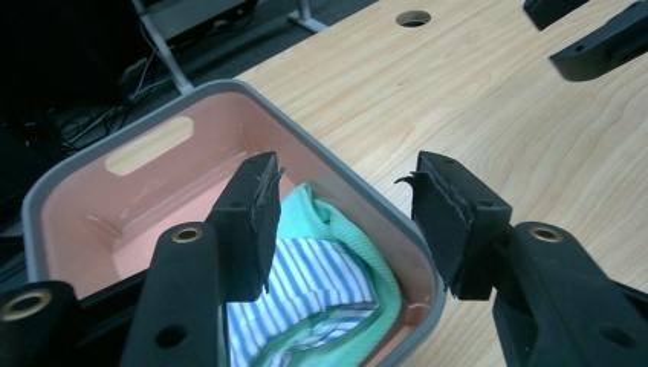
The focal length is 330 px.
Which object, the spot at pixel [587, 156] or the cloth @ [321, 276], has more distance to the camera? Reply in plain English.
Probably the spot at pixel [587, 156].
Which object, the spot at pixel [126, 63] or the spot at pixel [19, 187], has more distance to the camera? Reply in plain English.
Probably the spot at pixel [126, 63].
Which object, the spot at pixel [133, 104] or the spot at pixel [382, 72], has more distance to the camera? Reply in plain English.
Probably the spot at pixel [133, 104].
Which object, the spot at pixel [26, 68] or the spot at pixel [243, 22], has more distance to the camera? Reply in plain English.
Probably the spot at pixel [243, 22].
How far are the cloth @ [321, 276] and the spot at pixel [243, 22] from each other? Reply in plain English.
Straight line: 2.15m.
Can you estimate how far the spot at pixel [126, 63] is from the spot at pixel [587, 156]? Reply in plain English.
Around 2.13m, point to point.
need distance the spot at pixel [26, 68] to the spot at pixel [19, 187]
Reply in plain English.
~0.56m
